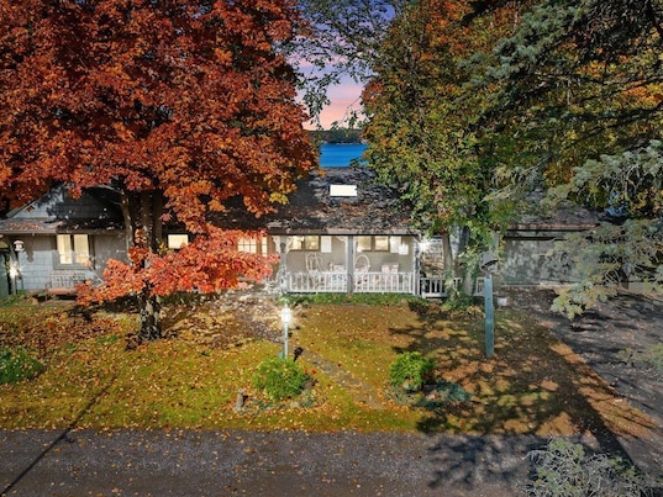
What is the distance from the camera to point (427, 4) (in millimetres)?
19174

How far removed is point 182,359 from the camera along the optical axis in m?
15.5

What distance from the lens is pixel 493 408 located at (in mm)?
12646

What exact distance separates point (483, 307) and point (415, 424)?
34.3ft

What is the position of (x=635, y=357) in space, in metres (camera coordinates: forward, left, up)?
(5.58, -3.29, -1.18)

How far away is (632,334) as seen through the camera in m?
17.9

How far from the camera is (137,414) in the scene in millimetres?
12184

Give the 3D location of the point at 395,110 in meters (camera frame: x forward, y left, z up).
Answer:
(19.57, -2.45, 5.30)

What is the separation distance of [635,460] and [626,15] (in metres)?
8.79

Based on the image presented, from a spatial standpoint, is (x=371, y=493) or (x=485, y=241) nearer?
(x=371, y=493)

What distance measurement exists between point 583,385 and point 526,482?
5.45 m

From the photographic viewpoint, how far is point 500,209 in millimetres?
12151

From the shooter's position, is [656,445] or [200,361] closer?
[656,445]

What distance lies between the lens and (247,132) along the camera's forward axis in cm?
1599

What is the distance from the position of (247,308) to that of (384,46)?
38.3 feet

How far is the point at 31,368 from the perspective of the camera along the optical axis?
46.6 feet

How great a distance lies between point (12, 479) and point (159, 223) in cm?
965

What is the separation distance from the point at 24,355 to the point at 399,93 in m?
15.6

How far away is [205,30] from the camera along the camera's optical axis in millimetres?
14459

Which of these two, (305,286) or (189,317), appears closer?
(189,317)

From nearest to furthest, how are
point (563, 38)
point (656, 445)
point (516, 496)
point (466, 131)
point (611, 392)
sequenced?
1. point (563, 38)
2. point (516, 496)
3. point (656, 445)
4. point (611, 392)
5. point (466, 131)

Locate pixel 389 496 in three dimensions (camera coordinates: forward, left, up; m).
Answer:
(9.29, -1.06, -4.54)

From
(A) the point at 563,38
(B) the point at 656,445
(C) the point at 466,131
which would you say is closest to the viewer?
(A) the point at 563,38
